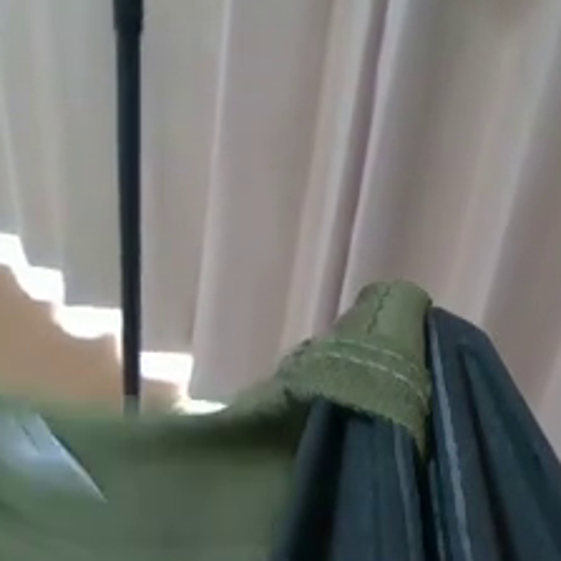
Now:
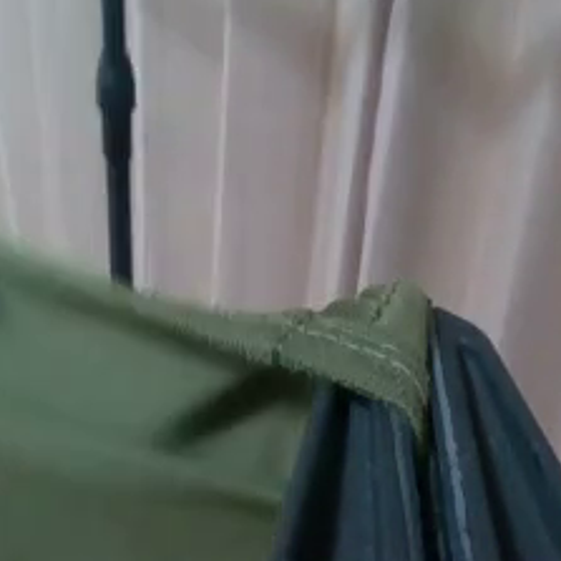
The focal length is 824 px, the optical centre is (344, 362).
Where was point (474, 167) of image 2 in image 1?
[489, 56]
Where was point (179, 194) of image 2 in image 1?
[182, 85]
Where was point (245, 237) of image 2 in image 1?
[249, 131]
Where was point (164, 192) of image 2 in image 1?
[166, 82]
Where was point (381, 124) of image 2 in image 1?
[395, 10]
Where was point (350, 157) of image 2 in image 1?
[363, 44]
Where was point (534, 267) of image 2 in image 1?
[547, 161]
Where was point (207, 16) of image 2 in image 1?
out of view
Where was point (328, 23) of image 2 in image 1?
out of view
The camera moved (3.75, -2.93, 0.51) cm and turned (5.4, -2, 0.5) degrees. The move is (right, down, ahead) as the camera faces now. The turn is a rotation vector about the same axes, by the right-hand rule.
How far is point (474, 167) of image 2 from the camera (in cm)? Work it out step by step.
In image 1: (489, 56)
Lens distortion: small
With the camera's turn undone = (489, 56) rotated by (-5.4, 2, -0.5) degrees = (512, 139)
Shift in x = 512 - 474 = 38 px
Pixels from centre = 512 - 344 = 168 px
Depth = (focal length * move right - pixels from centre * move ahead) / shift = (824 * 3.75 - 168 * 0.51) / 38 = (3090 - 85.68) / 38 = 3004.32 / 38 = 79.1 cm
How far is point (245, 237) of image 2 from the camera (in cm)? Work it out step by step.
In image 1: (249, 131)
Lens distortion: small
With the camera's turn undone = (249, 131) rotated by (-5.4, 2, -0.5) degrees = (278, 214)
Shift in x = 278 - 245 = 33 px
Pixels from centre = 278 - 344 = -66 px
Depth = (focal length * move right - pixels from centre * move ahead) / shift = (824 * 3.75 - (-66) * 0.51) / 33 = (3090 - (-33.66)) / 33 = 3123.66 / 33 = 94.7 cm
